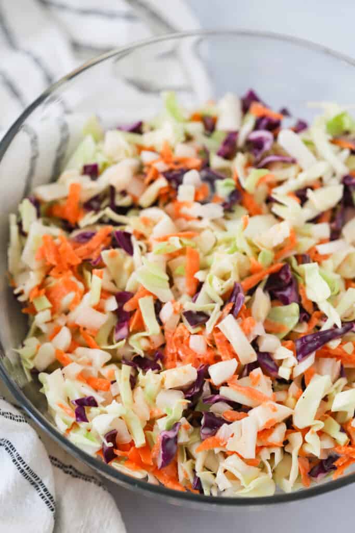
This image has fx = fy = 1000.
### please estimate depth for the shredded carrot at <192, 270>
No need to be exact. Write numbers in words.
fifty-five centimetres

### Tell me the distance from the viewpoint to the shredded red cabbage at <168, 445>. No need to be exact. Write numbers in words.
fifty-one centimetres

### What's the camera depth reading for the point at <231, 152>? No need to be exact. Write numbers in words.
sixty-three centimetres

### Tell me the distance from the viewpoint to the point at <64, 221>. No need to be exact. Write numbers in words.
sixty-two centimetres

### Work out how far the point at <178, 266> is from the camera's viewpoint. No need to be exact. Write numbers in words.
fifty-seven centimetres

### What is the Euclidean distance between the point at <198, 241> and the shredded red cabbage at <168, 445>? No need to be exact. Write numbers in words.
twelve centimetres

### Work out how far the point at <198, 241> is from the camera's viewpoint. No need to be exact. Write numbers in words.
fifty-seven centimetres

